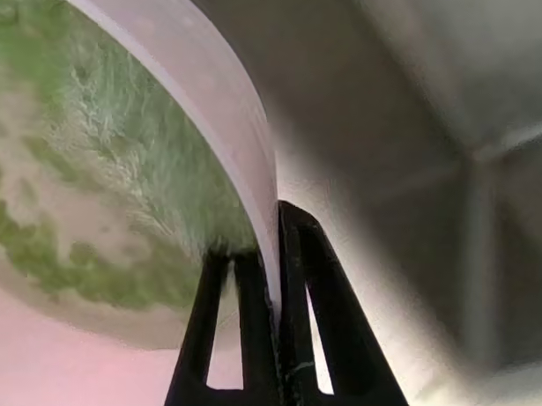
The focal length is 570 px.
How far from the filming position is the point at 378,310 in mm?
322

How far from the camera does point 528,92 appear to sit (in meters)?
0.421

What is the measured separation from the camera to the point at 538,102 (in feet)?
1.386

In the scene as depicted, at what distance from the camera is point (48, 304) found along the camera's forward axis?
7.41 inches

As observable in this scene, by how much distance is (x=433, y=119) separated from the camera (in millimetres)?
446

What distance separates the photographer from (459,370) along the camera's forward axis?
32.3 cm

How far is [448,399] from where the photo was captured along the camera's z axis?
324mm
